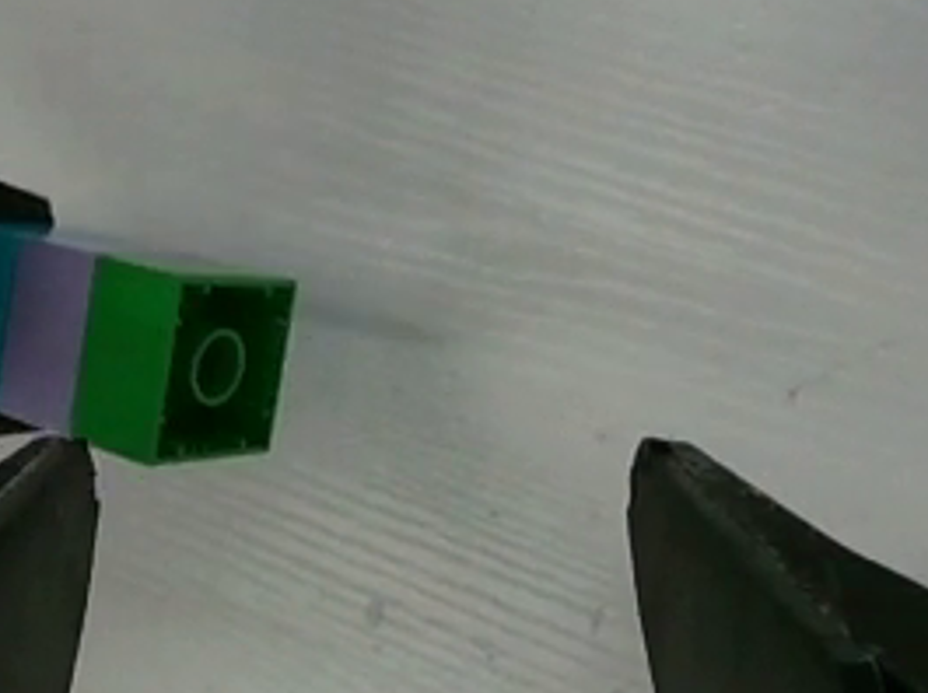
Query: Assuming x increases rightward, does the lilac brick at pixel [54, 288] have a larger x-coordinate than the image's centre pixel?
Options: no | yes
Result: no
Query: If this photo were printed and then turned round through a half circle, which side would the lilac brick at pixel [54, 288] be on, right or left?
Options: right | left
Result: right
